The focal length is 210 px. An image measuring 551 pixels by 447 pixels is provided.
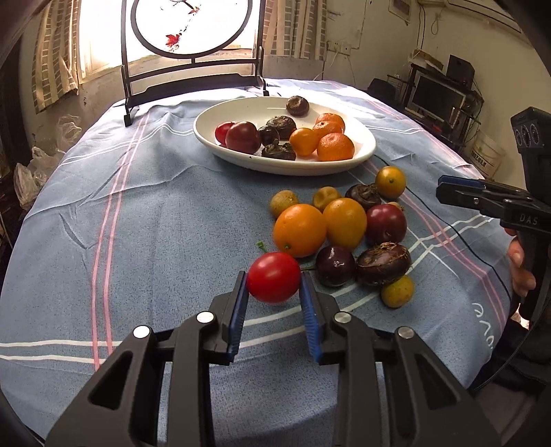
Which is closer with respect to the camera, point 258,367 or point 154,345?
point 154,345

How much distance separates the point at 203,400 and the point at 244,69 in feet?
4.414

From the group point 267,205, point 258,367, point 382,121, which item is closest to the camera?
point 258,367

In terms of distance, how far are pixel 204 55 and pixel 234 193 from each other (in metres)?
0.447

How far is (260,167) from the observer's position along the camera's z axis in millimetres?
200

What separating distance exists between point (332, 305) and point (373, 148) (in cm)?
21.7

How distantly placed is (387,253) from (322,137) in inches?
6.50

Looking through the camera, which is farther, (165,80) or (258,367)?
(165,80)

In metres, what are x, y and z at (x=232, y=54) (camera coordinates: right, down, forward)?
(-0.227, -0.965, 0.884)

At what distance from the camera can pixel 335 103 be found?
504mm

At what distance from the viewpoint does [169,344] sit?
0.062 metres

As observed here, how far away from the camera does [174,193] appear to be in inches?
7.84

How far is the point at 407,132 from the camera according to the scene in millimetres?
421

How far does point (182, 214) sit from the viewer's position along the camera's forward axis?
180 millimetres

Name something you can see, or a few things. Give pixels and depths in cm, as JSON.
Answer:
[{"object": "blue tablecloth", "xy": [165, 220], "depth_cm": 17.4}, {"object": "glossy red tomato", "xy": [273, 276], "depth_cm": 10.6}, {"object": "white plate", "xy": [240, 158], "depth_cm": 19.3}]

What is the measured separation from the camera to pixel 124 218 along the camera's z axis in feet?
0.560

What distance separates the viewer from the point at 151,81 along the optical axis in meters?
0.820

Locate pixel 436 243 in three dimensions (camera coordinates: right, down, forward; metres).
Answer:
(0.174, 0.018, 0.176)
